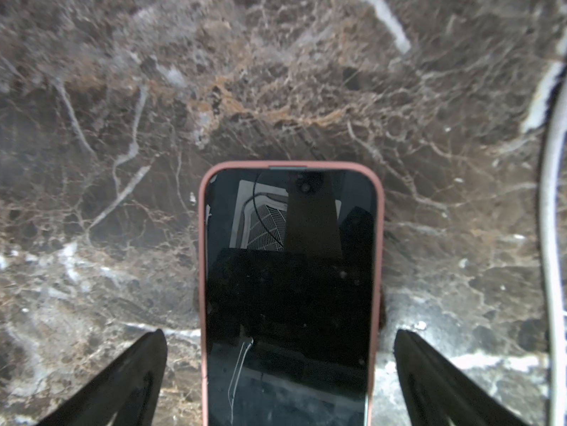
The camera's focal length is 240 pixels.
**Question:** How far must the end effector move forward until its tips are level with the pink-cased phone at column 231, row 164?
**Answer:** In the pointing direction, the distance still to close between the jaws and the pink-cased phone at column 231, row 164 is 1.5in.

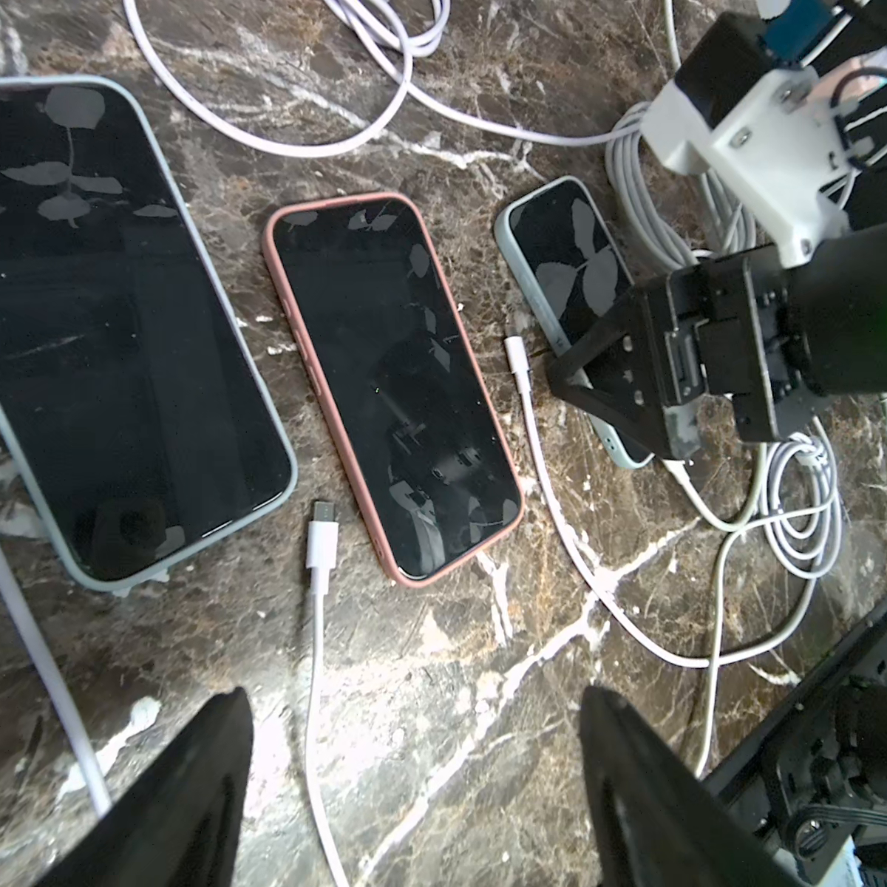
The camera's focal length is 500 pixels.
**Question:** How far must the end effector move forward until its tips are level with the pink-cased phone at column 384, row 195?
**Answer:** In the pointing direction, the distance still to close between the jaws and the pink-cased phone at column 384, row 195 is 6.9in.

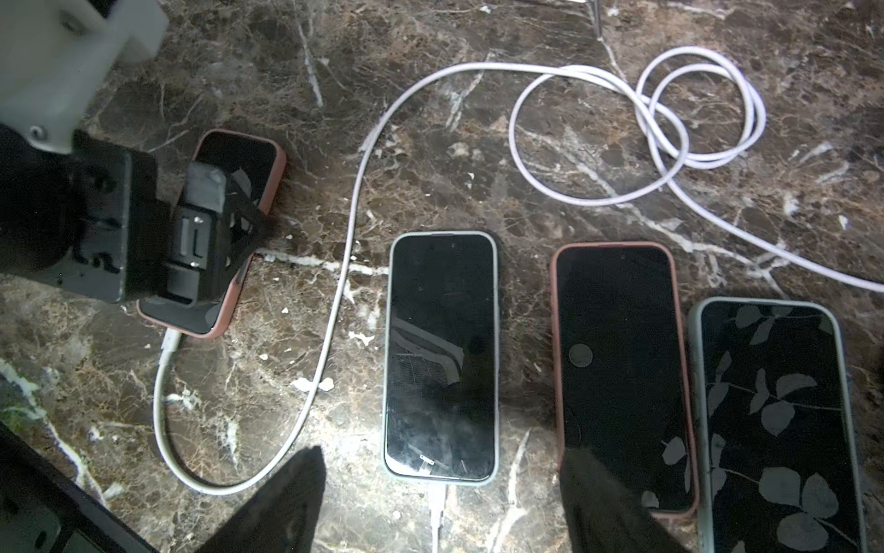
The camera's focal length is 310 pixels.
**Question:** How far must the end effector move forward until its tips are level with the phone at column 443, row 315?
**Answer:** In the pointing direction, the distance still to close between the jaws and the phone at column 443, row 315 is 4.5in.

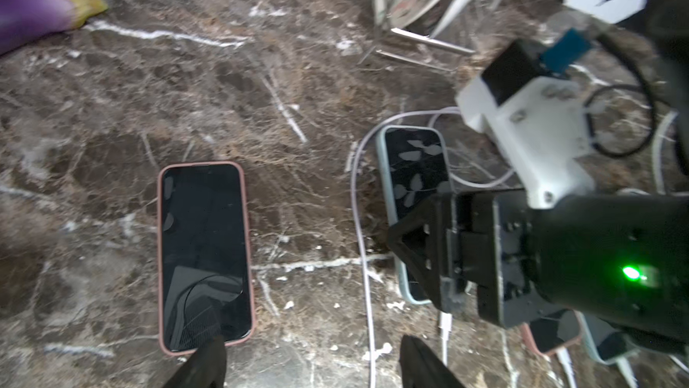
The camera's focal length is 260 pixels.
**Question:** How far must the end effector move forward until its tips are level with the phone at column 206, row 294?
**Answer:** In the pointing direction, the distance still to close between the jaws and the phone at column 206, row 294 is 3.8in.

